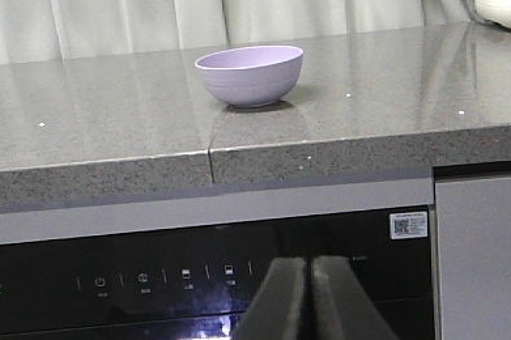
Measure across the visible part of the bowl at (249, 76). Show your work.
Actual span ≈ 11.4 cm
Endpoints: (201, 76), (298, 76)
Span in the image = 298 - 201 = 97 px
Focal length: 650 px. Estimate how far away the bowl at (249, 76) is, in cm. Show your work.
Distance = focal length · actual span / span in the image = 650 · 11.4 / 97 = 76.4 cm
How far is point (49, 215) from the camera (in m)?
0.69
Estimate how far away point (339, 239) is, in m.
0.71
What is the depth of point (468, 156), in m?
0.65
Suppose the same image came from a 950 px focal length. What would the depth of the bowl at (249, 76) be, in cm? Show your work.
Distance = focal length · actual span / span in the image = 950 · 11.4 / 97 = 111.6 cm
